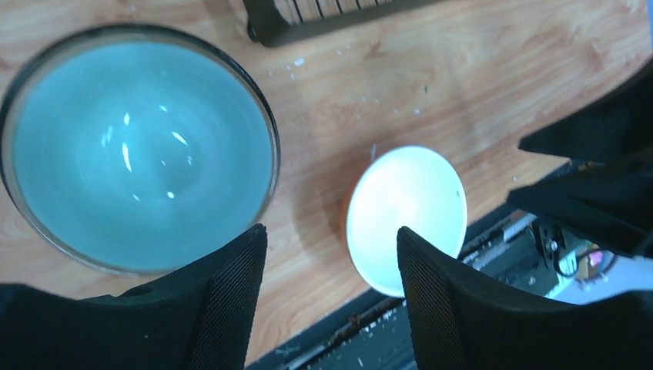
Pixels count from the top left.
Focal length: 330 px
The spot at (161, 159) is 3.7 centimetres above the table.
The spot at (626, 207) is 15.9 centimetres above the table.
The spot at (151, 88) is 5.0 centimetres above the table.
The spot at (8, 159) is 7.2 centimetres above the table.
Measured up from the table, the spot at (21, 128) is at 7.1 centimetres.
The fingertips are 12.8 centimetres off the table.
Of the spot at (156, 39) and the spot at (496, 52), the spot at (496, 52) is lower.
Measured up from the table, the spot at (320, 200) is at 0.0 centimetres.
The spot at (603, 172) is 15.4 centimetres above the table.
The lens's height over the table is 26.1 centimetres.
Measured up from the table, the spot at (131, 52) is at 6.7 centimetres.
